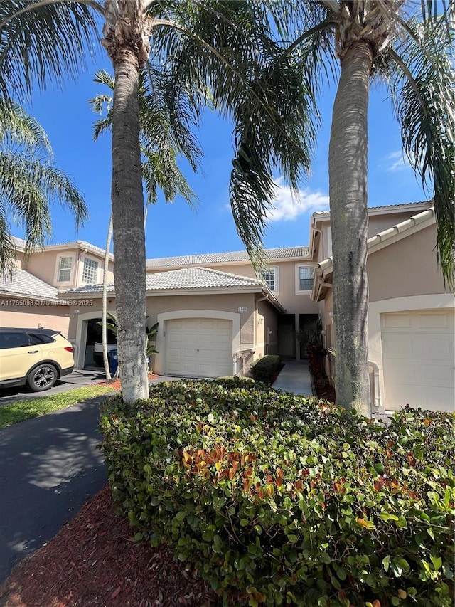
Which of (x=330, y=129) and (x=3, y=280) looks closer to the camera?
(x=330, y=129)

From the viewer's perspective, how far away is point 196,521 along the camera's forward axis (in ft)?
6.66

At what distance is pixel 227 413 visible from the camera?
3.30 m

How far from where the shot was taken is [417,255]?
22.1ft

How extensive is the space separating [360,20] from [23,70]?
5.55 metres

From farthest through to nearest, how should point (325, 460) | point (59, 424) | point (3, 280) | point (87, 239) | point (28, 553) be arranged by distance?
point (87, 239) → point (3, 280) → point (59, 424) → point (28, 553) → point (325, 460)

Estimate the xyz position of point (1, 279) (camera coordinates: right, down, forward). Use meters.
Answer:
(-11.50, -1.23, 13.28)

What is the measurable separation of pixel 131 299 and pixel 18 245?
1745cm

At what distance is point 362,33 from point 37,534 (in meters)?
7.42

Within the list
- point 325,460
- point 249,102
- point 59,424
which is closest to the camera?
point 325,460

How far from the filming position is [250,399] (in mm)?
3725

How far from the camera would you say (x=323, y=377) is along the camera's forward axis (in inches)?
430

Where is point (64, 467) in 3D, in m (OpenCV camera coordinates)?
(-2.75, 2.76, 4.41)

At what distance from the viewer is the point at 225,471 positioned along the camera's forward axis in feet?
6.69

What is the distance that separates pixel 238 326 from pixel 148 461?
8.34m

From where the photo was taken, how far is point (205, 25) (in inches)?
184

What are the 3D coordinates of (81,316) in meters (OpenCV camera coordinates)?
(-7.57, 0.66, 13.56)

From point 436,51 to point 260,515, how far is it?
6.12m

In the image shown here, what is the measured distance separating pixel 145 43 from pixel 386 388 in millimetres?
8901

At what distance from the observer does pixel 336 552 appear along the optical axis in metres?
1.72

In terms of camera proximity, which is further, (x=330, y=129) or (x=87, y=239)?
(x=87, y=239)

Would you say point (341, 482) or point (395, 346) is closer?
point (341, 482)

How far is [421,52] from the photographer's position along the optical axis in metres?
3.96
